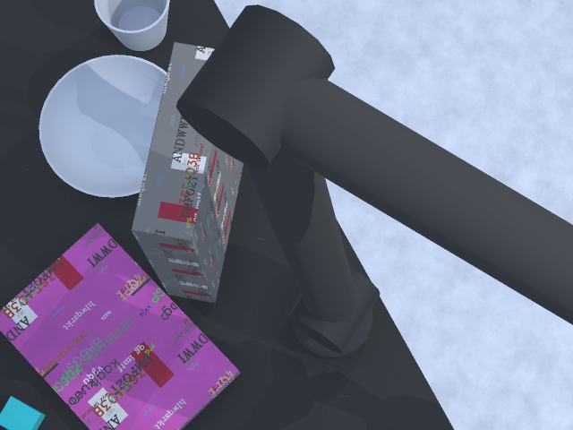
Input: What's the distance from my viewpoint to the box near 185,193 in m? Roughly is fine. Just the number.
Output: 1.0
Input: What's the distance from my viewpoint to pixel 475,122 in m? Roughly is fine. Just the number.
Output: 2.3
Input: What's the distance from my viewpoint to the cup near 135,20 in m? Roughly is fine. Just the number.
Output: 1.4
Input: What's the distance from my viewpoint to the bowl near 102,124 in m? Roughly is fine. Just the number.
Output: 1.4
